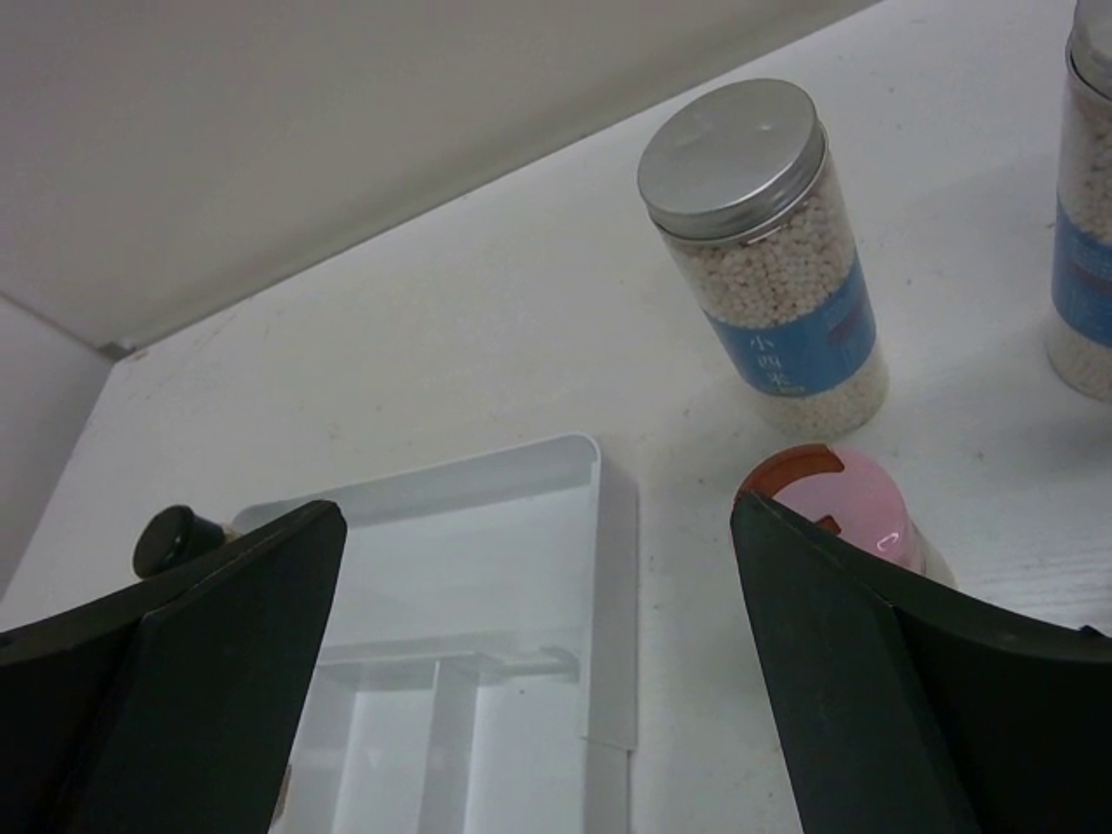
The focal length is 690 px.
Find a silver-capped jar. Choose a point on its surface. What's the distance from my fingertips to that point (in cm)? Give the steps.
Where the fingertips would meet: pixel (536, 512), depth ≈ 14.9 cm
Silver-capped jar: pixel (735, 174), depth ≈ 20.3 cm
Ahead = object depth - fingertip depth = 20.3 - 14.9 = 5.4 cm
Right of the fingertips ≈ 5.8 cm
Down from the fingertips ≈ -9.3 cm
Distance = sqrt(ahead^2 + right^2 + down^2) = sqrt(5.4^2 + 5.8^2 + (-9.3)^2) = 12.2 cm
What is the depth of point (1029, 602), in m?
0.239
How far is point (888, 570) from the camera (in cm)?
9.6
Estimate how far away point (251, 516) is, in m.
0.433
